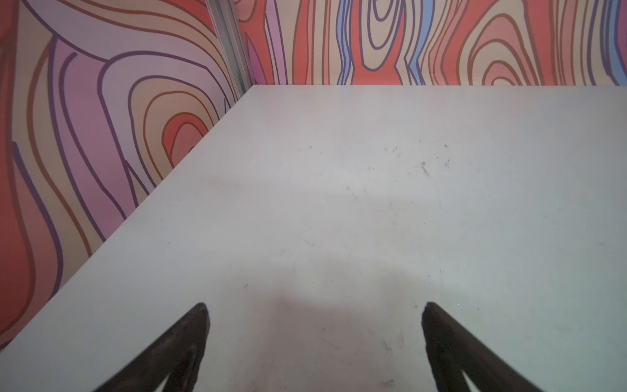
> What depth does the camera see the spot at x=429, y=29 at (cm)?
It's about 35.6 centimetres away.
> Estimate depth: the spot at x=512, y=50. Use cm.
It's about 34.7 centimetres away.
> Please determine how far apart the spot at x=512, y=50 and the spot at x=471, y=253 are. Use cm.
It comes to 36.3 centimetres.
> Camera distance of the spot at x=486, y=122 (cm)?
Close to 28.8 centimetres.
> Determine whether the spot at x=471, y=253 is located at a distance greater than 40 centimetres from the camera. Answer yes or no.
No
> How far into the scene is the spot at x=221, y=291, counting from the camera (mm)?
It's 173 millimetres away.
